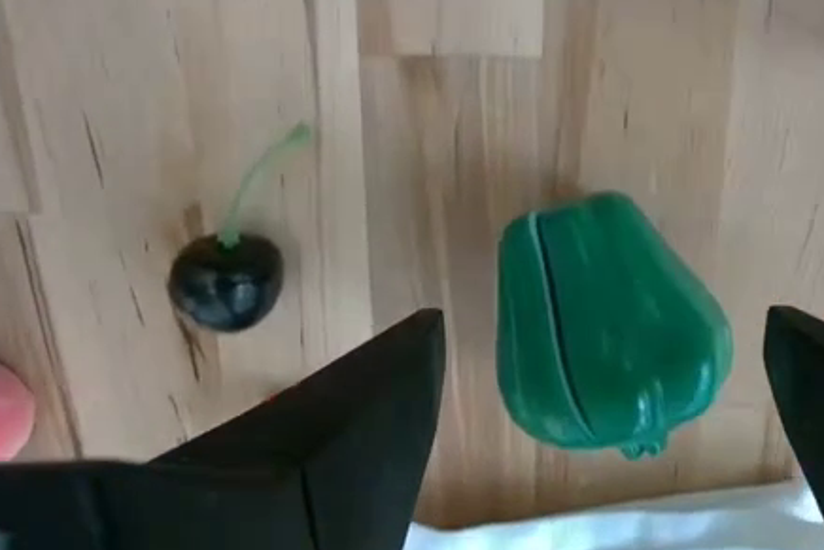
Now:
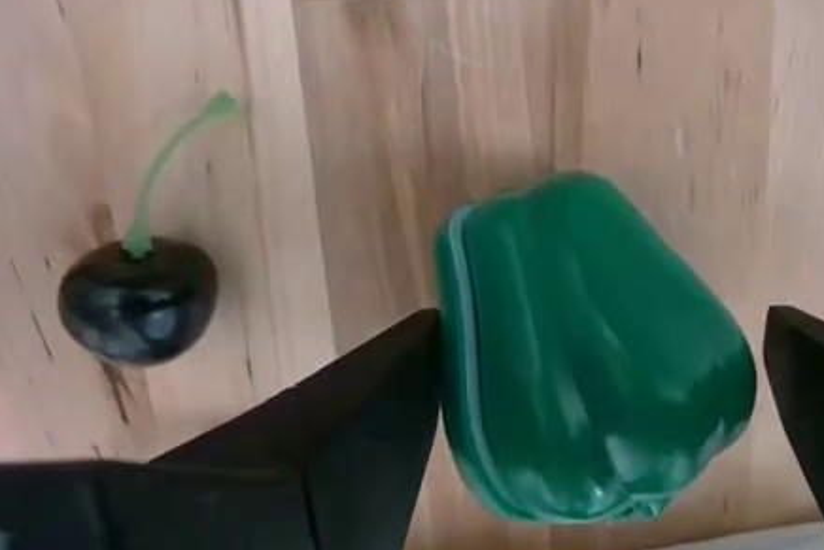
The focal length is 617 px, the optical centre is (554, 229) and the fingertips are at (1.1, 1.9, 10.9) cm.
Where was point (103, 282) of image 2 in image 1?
[203, 266]
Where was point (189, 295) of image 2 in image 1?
[265, 279]
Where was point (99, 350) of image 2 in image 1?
[193, 318]
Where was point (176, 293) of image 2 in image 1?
[255, 277]
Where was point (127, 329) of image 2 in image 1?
[218, 303]
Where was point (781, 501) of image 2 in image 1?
[719, 468]
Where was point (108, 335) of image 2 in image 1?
[202, 306]
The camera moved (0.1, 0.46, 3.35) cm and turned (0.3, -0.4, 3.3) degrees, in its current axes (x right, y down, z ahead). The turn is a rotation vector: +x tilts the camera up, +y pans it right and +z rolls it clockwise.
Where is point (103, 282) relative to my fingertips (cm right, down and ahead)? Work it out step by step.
Match in image 1: (203, 266)
Lens distortion: small
Without the rotation = (203, 266) rotated by (-0.3, 0.4, -3.3) degrees = (211, 289)
Parallax in x = 211 - 103 = 108 px
Pixels from centre = 211 - 554 = -343 px
Depth = (focal length × move right - pixels from centre × move ahead) / parallax = (617 × 0.1 - (-343) × 3.35) / 108 = (61.7 - (-1149.05)) / 108 = 1210.75 / 108 = 11.2 cm
Right of the camera = (x - centre x) × depth / focal length = (103 - 554) × 11.2 / 617 = -8.2 cm
Down from the camera = (y - centre y) × depth / focal length = (282 - 229) × 11.2 / 617 = 1.0 cm
From the fingertips = (right, down, depth) - fingertips = (-8.2, 1.0, 11.2) - (1.1, 1.9, 10.9) = (-9.3, -0.9, 0.3) cm
Would the fingertips close on that exact spot? no
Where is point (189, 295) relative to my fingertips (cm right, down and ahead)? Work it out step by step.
Match in image 1: (265, 279)
Lens distortion: small
Without the rotation = (265, 279) rotated by (-0.3, 0.4, -3.3) degrees = (274, 298)
Parallax in x = 274 - 189 = 85 px
Pixels from centre = 274 - 554 = -280 px
Depth = (focal length × move right - pixels from centre × move ahead) / parallax = (617 × 0.1 - (-280) × 3.35) / 85 = (61.7 - (-938)) / 85 = 999.7 / 85 = 11.8 cm
Right of the camera = (x - centre x) × depth / focal length = (189 - 554) × 11.8 / 617 = -7.0 cm
Down from the camera = (y - centre y) × depth / focal length = (295 - 229) × 11.8 / 617 = 1.3 cm
From the fingertips = (right, down, depth) - fingertips = (-7.0, 1.3, 11.8) - (1.1, 1.9, 10.9) = (-8.1, -0.6, 0.9) cm
Would the fingertips close on that exact spot? no
